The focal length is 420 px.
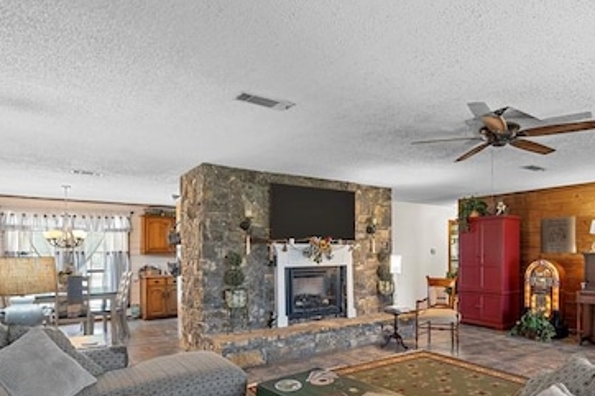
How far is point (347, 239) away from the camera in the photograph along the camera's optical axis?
6.18m

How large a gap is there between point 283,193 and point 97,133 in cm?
231

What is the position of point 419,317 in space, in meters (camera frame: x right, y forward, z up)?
(1.60, 5.12, -1.55)

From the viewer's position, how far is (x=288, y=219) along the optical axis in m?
5.77

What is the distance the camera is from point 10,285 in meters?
4.38

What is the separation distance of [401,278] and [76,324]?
19.3ft

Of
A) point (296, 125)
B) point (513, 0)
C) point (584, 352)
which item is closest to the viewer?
point (513, 0)

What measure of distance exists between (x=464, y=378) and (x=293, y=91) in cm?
307

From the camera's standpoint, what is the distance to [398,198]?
7880 mm

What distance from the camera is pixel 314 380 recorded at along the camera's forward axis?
253 centimetres

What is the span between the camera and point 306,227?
231 inches

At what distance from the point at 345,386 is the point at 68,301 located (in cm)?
536

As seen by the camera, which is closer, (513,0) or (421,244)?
(513,0)

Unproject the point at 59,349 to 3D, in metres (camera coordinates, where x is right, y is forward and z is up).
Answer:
(-1.38, 2.72, -0.92)

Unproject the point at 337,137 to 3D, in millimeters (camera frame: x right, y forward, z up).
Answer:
(400, 3872, 523)

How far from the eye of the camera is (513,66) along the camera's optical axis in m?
2.28

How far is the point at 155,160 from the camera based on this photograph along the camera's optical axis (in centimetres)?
509

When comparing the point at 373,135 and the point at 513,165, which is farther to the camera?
the point at 513,165

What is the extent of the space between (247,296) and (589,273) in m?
4.79

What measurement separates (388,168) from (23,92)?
3481 mm

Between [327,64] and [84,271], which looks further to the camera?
[84,271]

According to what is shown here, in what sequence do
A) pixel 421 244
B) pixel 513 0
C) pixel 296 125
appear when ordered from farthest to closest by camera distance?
pixel 421 244
pixel 296 125
pixel 513 0

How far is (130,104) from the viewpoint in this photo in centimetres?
328
